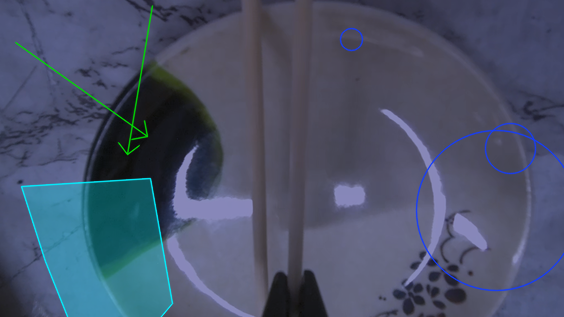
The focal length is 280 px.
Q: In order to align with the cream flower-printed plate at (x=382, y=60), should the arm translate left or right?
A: right
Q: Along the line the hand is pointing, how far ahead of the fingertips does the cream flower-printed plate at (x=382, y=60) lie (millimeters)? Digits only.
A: 24
